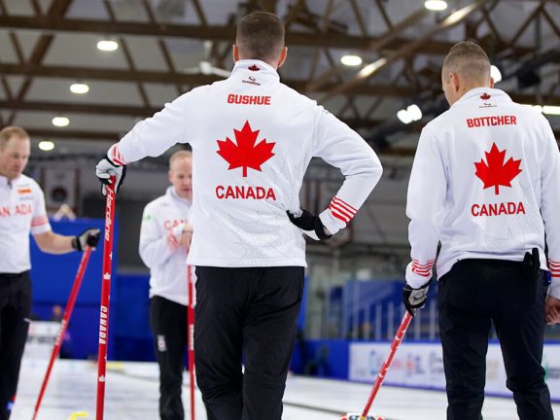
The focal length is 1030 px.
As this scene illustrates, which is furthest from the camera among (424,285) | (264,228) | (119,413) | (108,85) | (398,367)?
(108,85)

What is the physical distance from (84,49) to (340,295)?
34.4 feet

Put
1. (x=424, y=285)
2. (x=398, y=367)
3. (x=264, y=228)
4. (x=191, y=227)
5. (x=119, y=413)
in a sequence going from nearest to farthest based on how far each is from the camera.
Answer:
(x=264, y=228)
(x=424, y=285)
(x=191, y=227)
(x=119, y=413)
(x=398, y=367)

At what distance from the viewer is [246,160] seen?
11.8 feet

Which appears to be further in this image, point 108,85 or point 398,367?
point 108,85

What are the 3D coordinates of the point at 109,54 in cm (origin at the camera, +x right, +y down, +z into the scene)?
(-472, -429, 2847)

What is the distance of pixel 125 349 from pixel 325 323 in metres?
5.64

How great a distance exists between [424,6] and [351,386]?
675 centimetres

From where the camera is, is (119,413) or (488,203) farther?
(119,413)

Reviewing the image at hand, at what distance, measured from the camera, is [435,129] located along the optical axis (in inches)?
164

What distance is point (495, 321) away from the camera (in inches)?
155

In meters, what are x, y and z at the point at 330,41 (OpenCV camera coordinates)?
(0.93, -3.13, 19.03)

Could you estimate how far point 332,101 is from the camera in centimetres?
3127

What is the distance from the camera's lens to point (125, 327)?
86.8 feet

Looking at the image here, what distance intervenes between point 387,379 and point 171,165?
14.7 metres

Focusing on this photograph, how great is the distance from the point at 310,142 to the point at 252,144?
23cm

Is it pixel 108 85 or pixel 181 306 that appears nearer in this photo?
pixel 181 306

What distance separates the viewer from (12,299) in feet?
19.5

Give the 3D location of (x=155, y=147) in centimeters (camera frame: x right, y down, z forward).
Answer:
(-46, -23, 379)

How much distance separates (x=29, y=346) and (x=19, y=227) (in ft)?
51.6

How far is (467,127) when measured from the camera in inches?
163

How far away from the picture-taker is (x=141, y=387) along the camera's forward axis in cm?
1287

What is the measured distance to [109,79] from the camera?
22.6m
